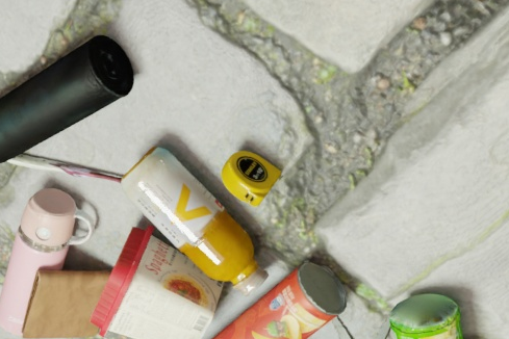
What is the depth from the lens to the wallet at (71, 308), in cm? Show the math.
Opposite edges: (22, 336), (109, 273)
Actual size across the line of sight ≈ 13.3 cm
Size in pixels = √((109 − 22)² + (336 − 273)²) = 107 px
Focal length ≈ 960 px
Distance from the camera = focal length × actual size / size in pixels = 960 × 13.3 / 107 = 119.3 cm
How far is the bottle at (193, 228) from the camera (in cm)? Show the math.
Opposite edges: (136, 163), (259, 285)
Actual size across the line of sight ≈ 18.9 cm
Size in pixels = √((259 − 136)² + (285 − 163)²) = 173 px
Distance from the camera = focal length × actual size / size in pixels = 960 × 18.9 / 173 = 104.9 cm
